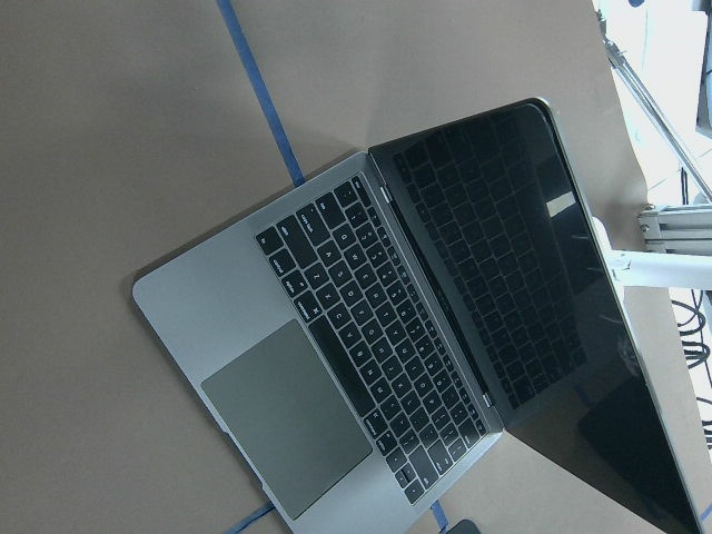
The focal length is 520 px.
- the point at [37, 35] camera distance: 0.32 m
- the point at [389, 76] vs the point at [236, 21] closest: the point at [236, 21]
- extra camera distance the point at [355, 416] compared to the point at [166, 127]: 0.07 m
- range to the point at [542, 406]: 0.41 m
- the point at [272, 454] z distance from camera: 0.40 m
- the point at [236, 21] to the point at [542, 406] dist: 0.38 m
